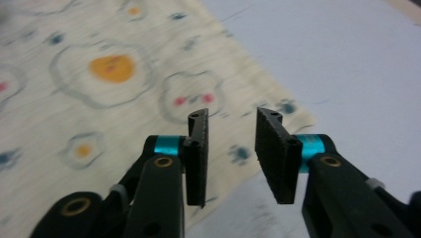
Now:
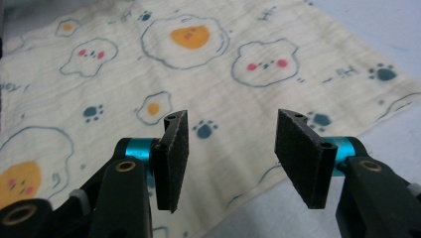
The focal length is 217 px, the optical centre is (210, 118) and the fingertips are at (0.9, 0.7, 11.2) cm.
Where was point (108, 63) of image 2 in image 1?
[14, 99]
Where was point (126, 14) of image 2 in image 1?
[27, 33]
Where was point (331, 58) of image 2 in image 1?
[247, 92]
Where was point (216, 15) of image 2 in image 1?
[139, 42]
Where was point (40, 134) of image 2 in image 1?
out of view
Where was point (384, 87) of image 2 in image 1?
[287, 120]
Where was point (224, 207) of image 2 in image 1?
out of view
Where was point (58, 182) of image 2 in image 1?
out of view
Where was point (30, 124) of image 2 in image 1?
out of view
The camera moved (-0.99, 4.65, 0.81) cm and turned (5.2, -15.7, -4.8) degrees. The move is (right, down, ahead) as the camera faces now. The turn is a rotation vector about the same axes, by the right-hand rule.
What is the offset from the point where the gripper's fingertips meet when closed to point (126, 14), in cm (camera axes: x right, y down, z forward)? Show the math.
In image 1: (27, 33)
Lens distortion: small
Without the rotation = (27, 33) rotated by (-5.2, 15.7, 4.8) degrees = (120, 56)
Disparity in y = 56 - 14 = 42 px
Pixels from centre = 56 - 118 = -62 px
Depth = (focal length * move down - pixels from centre * move ahead) / disparity = (217 * 4.65 - (-62) * 0.81) / 42 = (1009.05 - (-50.22)) / 42 = 1059.27 / 42 = 25.2 cm
Right of the camera ≈ -9.8 cm
Down from the camera ≈ -12.3 cm
Offset = (right, down, depth) - fingertips = (-9.8, -12.3, 25.2) - (0.9, 0.7, 11.2) = (-10.7, -13.0, 14.0) cm
Would closing now pinch that exact spot? no
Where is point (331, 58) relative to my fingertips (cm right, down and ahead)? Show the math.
In image 1: (247, 92)
Lens distortion: small
Without the rotation = (247, 92) rotated by (-5.2, 15.7, 4.8) degrees = (314, 117)
Disparity in y = 117 - 58 = 59 px
Pixels from centre = 117 - 118 = -1 px
Depth = (focal length * move down - pixels from centre * move ahead) / disparity = (217 * 4.65 - (-1) * 0.81) / 59 = (1009.05 - (-0.81)) / 59 = 1009.86 / 59 = 17.1 cm
Right of the camera ≈ 9.6 cm
Down from the camera ≈ -4.9 cm
Offset = (right, down, depth) - fingertips = (9.6, -4.9, 17.1) - (0.9, 0.7, 11.2) = (8.7, -5.6, 5.9) cm
Would closing now pinch that exact spot? no
